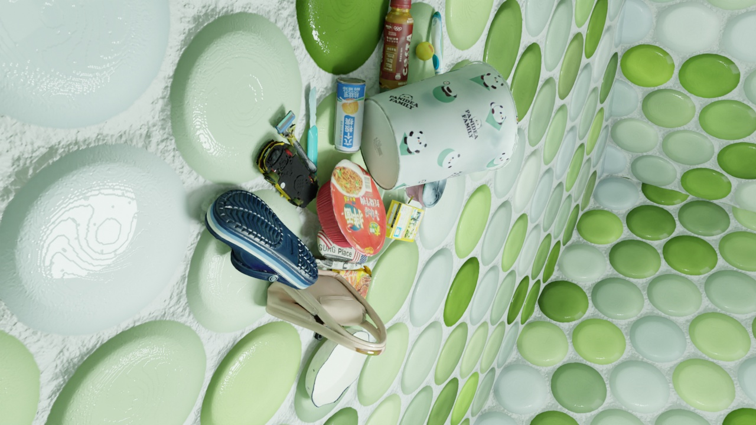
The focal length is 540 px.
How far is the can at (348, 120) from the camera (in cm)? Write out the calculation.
Edge pixels: (351, 78), (347, 153)
Actual span across the view: about 14.2 cm
Apparent span = sqrt((351 - 347)^2 + (153 - 78)^2) = 75 px
Distance = focal length * actual span / apparent span = 540 * 14.2 / 75 = 102.2 cm
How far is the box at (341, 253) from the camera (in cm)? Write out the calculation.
Edge pixels: (316, 240), (363, 267)
Actual span across the view: about 11.2 cm
Apparent span = sqrt((363 - 316)^2 + (267 - 240)^2) = 54 px
Distance = focal length * actual span / apparent span = 540 * 11.2 / 54 = 112.0 cm
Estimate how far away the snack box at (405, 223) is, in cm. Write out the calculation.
Edge pixels: (408, 204), (395, 239)
Actual span across the view: about 9.2 cm
Apparent span = sqrt((408 - 395)^2 + (239 - 204)^2) = 37 px
Distance = focal length * actual span / apparent span = 540 * 9.2 / 37 = 134.3 cm
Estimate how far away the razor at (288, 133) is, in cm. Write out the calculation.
Edge pixels: (289, 111), (314, 173)
Actual span across the view: about 11.7 cm
Apparent span = sqrt((314 - 289)^2 + (173 - 111)^2) = 67 px
Distance = focal length * actual span / apparent span = 540 * 11.7 / 67 = 94.3 cm
